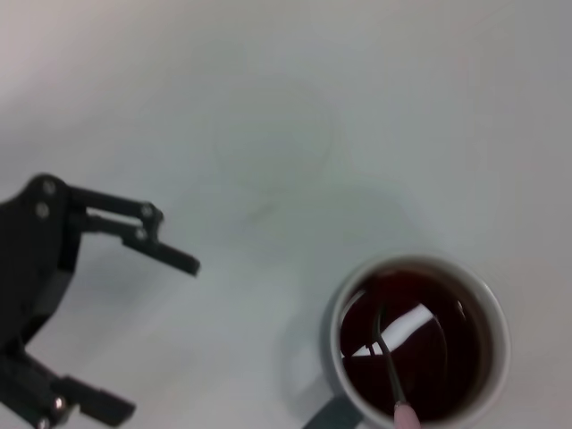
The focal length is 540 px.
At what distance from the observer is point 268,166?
359 mm

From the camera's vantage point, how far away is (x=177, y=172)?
364 millimetres

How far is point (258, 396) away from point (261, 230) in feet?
0.332

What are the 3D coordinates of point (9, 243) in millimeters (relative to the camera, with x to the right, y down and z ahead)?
(-110, 11, 213)

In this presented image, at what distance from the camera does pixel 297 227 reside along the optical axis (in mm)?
346

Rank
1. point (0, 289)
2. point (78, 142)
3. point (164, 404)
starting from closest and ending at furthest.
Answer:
point (0, 289) → point (164, 404) → point (78, 142)

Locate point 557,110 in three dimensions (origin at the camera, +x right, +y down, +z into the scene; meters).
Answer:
(0.170, -0.068, 0.351)

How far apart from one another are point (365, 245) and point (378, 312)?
0.167 feet

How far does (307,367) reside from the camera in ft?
1.060

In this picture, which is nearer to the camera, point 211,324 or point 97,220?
point 97,220

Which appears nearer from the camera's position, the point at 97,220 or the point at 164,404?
the point at 97,220

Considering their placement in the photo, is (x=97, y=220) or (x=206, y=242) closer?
(x=97, y=220)

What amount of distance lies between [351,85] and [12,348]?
25.8 cm

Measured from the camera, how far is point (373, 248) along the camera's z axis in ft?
1.109

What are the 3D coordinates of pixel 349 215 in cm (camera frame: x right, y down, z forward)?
(3.6, 0.0, 34.5)

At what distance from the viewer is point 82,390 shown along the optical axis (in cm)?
21.1

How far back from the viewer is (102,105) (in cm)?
38.2

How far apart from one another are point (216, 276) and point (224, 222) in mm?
35

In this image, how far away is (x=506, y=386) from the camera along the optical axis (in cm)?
31.1

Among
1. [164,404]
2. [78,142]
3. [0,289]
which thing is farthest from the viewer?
[78,142]

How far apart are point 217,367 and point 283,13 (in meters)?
0.246

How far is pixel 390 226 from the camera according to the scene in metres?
0.341

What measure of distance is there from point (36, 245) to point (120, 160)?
0.166 m
